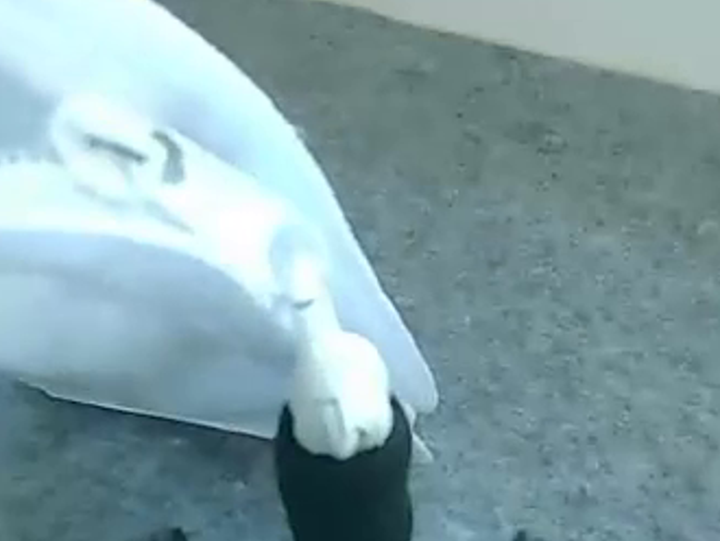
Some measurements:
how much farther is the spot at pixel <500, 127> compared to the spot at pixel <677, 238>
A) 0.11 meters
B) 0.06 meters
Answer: B)
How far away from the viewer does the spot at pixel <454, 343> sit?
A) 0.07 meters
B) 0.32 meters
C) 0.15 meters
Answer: B)
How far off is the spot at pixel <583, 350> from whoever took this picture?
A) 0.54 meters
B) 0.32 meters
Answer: B)
